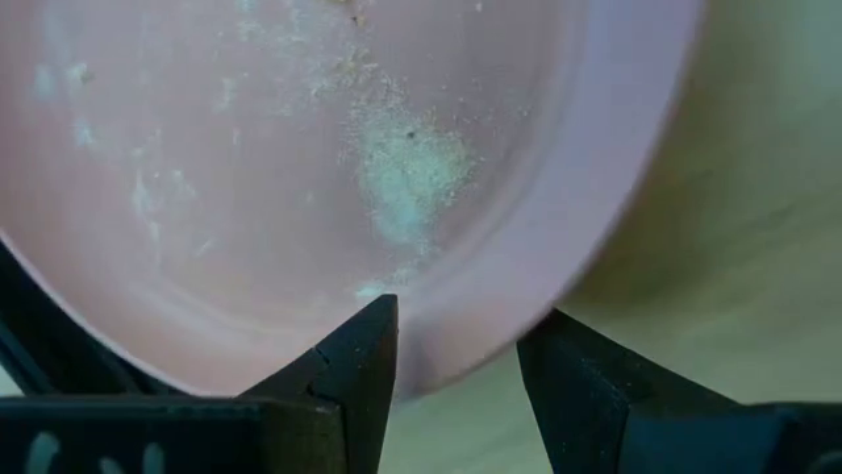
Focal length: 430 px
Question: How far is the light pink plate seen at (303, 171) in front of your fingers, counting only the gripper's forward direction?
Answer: 2.5 centimetres

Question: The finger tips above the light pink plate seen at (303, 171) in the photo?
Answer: no

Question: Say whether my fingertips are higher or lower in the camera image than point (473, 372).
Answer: higher

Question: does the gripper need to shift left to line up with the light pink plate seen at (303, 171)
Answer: yes

